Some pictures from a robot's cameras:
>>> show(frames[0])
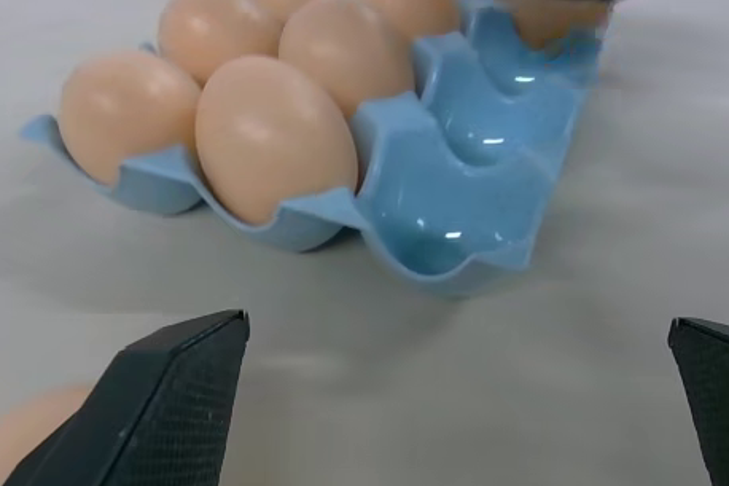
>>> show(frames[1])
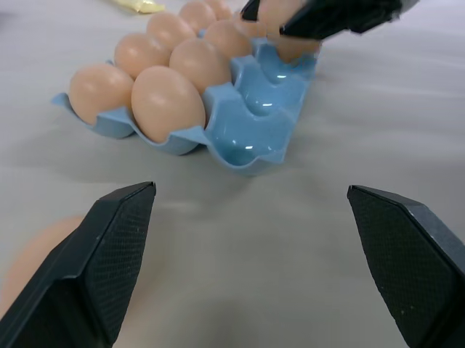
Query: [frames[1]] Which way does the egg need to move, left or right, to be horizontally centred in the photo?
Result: right
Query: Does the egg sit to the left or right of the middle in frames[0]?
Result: left
